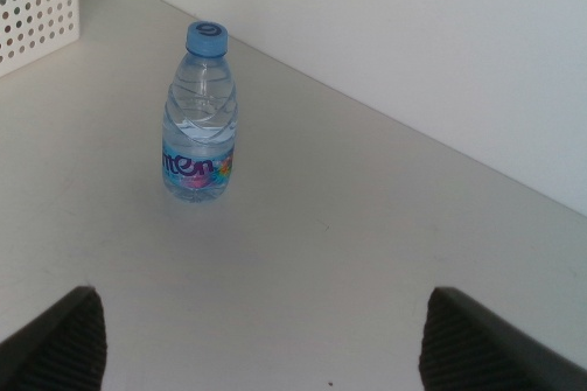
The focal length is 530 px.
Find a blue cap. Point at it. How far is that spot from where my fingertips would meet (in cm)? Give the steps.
Where the fingertips would meet: at (268, 320), depth: about 11.9 cm
Blue cap: at (207, 33), depth: about 41.1 cm
Ahead = object depth - fingertip depth = 41.1 - 11.9 = 29.2 cm
Right of the fingertips: about -3.1 cm
Down from the fingertips: about -14.6 cm
Total distance = sqrt(ahead^2 + right^2 + down^2) = sqrt(29.2^2 + (-3.1)^2 + (-14.6)^2) = 32.8 cm
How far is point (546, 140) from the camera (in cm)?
54.6
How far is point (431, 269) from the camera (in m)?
0.47
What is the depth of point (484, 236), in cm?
50.8
